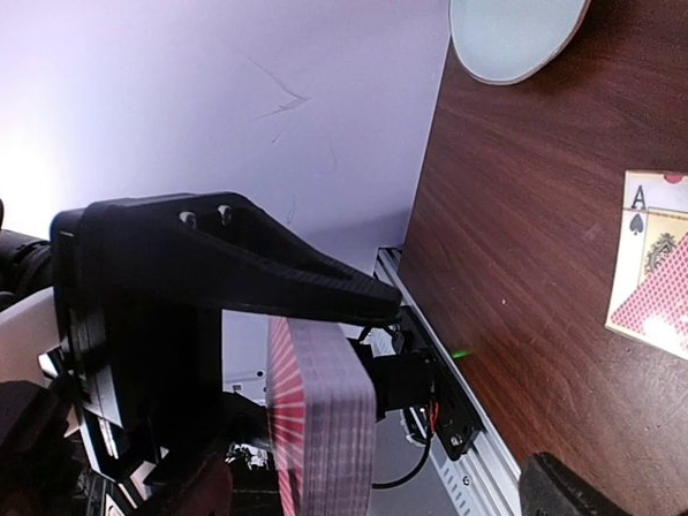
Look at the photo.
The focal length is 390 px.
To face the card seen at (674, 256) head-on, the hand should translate 15.2 centimetres right and 3.3 centimetres up.
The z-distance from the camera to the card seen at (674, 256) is 15.5 centimetres.
